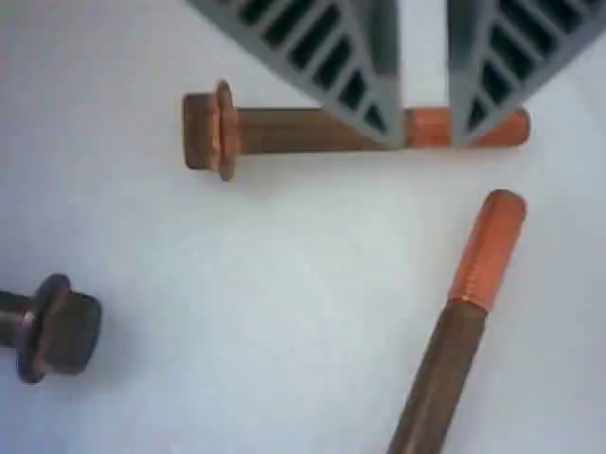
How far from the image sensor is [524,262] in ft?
0.612

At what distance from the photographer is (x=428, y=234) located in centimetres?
18.5

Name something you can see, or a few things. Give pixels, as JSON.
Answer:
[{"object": "copper bolt", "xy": [285, 130]}]

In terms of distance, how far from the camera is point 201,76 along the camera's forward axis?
17.5cm

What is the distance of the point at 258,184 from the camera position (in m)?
0.182

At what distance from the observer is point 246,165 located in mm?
182

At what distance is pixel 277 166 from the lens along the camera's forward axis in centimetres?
18.1

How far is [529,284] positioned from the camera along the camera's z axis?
0.615 ft
